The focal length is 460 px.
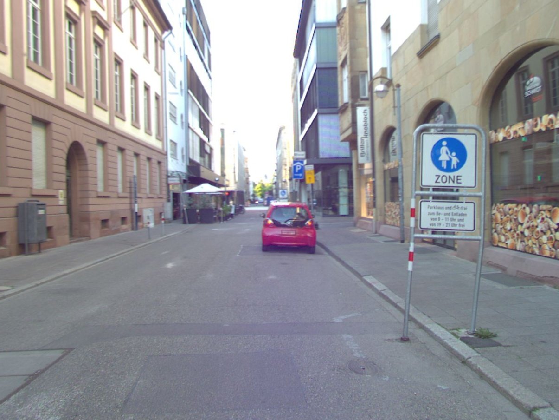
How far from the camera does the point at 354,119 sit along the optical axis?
60.5ft

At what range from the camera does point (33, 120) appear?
14285mm

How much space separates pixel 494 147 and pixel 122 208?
66.6 ft

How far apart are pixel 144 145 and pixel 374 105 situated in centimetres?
1479

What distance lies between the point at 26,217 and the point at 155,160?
56.6 ft

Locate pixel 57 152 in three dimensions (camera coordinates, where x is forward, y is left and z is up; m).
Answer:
(15.49, 7.58, 1.91)

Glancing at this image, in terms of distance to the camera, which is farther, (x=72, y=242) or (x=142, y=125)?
(x=142, y=125)

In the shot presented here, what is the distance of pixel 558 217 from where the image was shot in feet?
23.6

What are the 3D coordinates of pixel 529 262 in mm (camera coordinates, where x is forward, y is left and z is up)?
(7729, -4070, -825)

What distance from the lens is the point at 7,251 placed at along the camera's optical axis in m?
12.3

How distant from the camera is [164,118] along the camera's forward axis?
32.7m

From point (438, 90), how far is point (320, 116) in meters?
23.0

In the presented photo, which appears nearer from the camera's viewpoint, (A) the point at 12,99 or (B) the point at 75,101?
(A) the point at 12,99

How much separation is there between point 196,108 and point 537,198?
136 feet

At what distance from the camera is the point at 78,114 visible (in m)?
17.1

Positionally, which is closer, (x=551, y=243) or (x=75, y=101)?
(x=551, y=243)

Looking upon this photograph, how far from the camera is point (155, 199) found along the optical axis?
2946cm

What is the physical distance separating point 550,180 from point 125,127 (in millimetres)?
19949

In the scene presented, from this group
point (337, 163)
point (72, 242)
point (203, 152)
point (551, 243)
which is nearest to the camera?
point (551, 243)

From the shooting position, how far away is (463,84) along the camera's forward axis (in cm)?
982

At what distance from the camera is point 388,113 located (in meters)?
15.5

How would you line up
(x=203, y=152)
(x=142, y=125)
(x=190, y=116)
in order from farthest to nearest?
(x=203, y=152), (x=190, y=116), (x=142, y=125)

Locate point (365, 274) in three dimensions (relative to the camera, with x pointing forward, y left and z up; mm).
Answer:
(9276, -1699, -1234)
